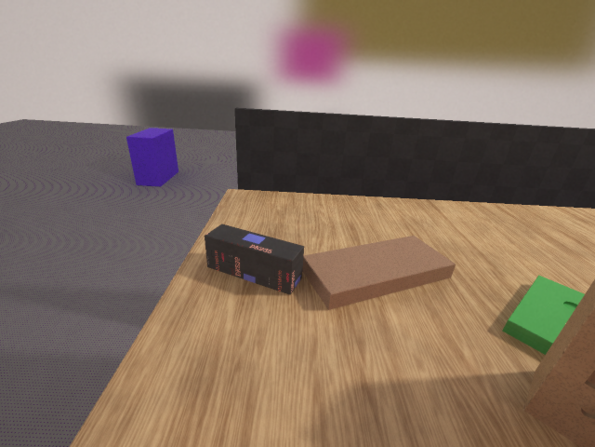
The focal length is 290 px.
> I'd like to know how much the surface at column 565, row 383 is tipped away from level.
90°
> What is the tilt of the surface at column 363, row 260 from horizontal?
0°
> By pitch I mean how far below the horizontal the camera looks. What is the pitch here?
27°
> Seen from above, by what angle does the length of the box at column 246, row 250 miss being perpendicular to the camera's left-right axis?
68°
